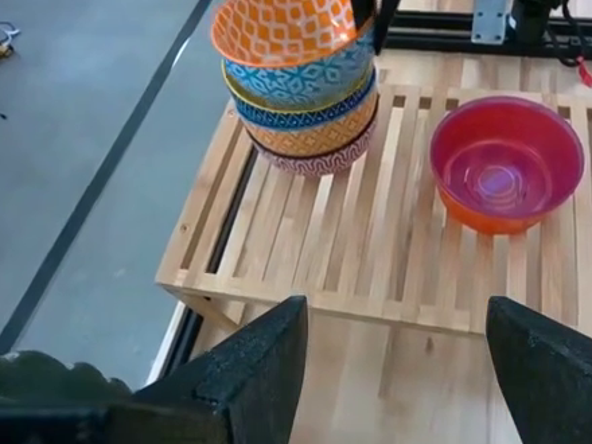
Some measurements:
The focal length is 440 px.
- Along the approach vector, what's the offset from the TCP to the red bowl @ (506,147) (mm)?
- about 295 mm
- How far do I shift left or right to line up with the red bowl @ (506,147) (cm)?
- 12.0 cm right
